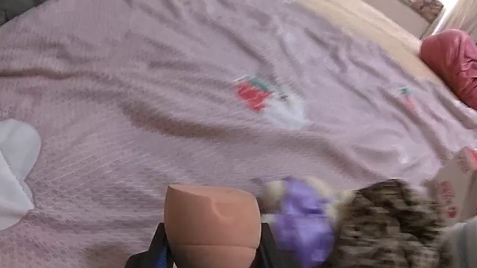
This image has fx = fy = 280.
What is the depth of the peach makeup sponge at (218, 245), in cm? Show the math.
True span ≈ 3.4 cm
Edges: (168, 242), (257, 249)
Span in the image = sqrt((257 - 168)^2 + (249 - 242)^2) = 89 px
Depth = focal length * true span / span in the image = 280 * 3.4 / 89 = 10.7 cm
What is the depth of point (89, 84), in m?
0.218
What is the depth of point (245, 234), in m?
0.100
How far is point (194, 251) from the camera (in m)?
0.098
